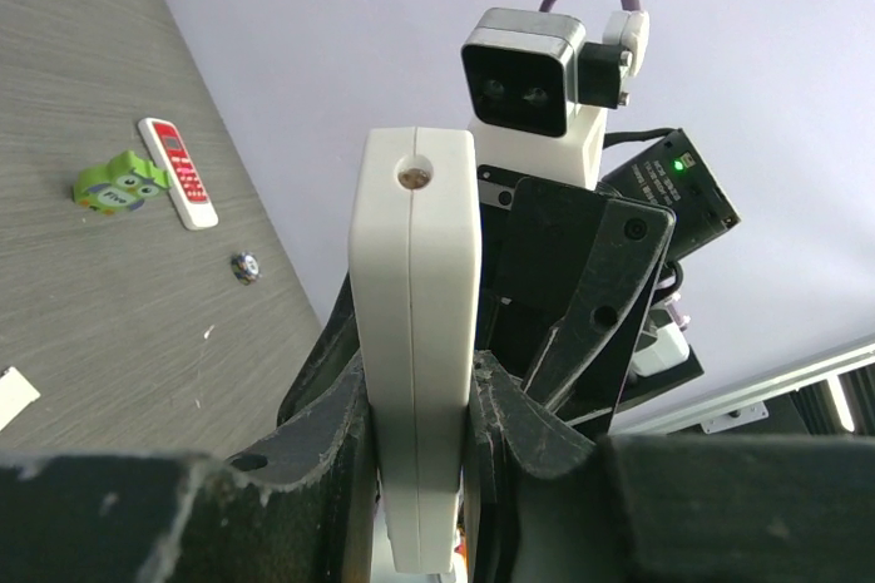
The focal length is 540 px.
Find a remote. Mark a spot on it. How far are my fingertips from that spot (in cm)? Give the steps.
Where the fingertips would meet: pixel (426, 353), depth ≈ 14.9 cm
Remote: pixel (163, 141), depth ≈ 60.9 cm
Forward = object depth - fingertip depth = 60.9 - 14.9 = 46.0 cm
Right of the fingertips ≈ -30.8 cm
Down from the fingertips ≈ -18.3 cm
Total distance = √(forward² + right² + down²) = √(46.0² + (-30.8)² + (-18.3)²) = 58.3 cm
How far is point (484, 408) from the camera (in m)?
0.096
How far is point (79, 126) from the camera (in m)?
0.511
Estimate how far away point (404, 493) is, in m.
0.133
